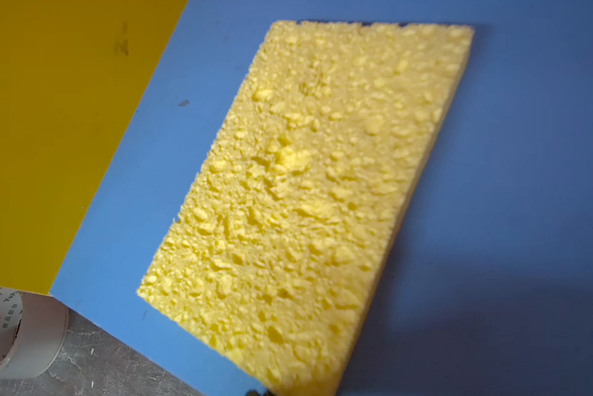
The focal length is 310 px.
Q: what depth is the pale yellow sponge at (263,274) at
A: The picture puts the pale yellow sponge at (263,274) at a depth of 10.1cm.
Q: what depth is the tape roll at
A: The picture puts the tape roll at a depth of 31.2cm.
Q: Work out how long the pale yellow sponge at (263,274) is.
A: The longest measurement of the pale yellow sponge at (263,274) is around 11.9cm.
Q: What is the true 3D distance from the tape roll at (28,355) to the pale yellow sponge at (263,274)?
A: The direct distance between the tape roll at (28,355) and the pale yellow sponge at (263,274) works out to 32.8cm.
